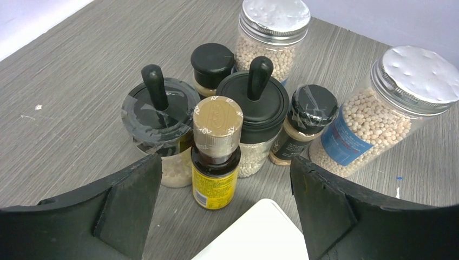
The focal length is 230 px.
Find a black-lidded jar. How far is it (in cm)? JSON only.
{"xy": [212, 57], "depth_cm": 21.7}
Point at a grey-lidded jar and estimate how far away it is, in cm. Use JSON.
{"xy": [407, 91], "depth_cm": 15.4}
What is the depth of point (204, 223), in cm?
24.3
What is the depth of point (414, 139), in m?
0.317
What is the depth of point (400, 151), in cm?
30.5
